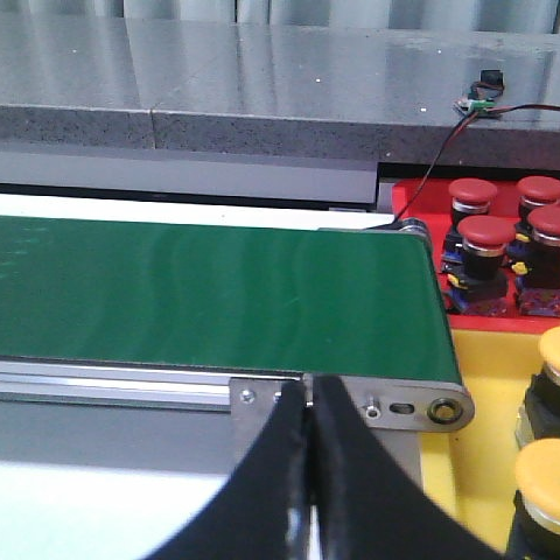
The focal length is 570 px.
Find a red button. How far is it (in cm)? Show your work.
Location: (471, 191)
Edges: (449, 188), (496, 194)
Size in pixels = sqrt((496 - 449)^2 + (194 - 188)^2) = 47 px
Actual size: about 3.4 cm
Depth = focal length * actual size / size in pixels = 570 * 3.4 / 47 = 41.2 cm
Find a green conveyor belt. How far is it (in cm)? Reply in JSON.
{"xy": [322, 302], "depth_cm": 32.1}
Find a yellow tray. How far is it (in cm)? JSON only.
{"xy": [467, 463], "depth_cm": 31.2}
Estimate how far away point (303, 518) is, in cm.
7.1
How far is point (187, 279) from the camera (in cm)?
34.0
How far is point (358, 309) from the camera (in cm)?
31.6
